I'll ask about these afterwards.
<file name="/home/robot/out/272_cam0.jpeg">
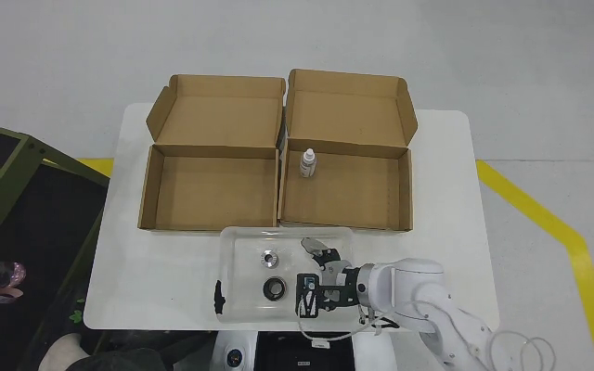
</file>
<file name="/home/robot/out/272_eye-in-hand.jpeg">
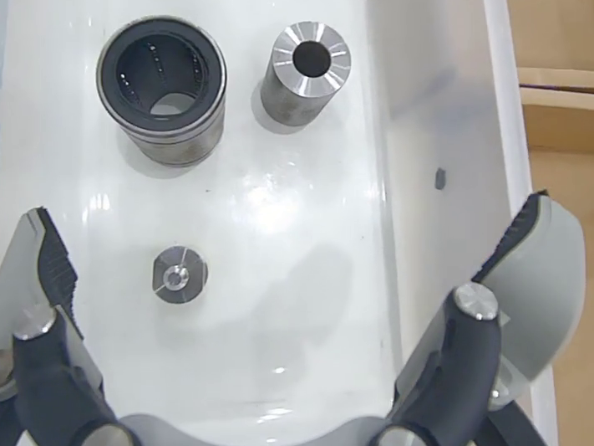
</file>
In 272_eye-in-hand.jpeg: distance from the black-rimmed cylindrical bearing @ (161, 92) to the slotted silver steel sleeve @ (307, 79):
84 mm
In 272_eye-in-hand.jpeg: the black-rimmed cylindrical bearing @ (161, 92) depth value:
221 mm
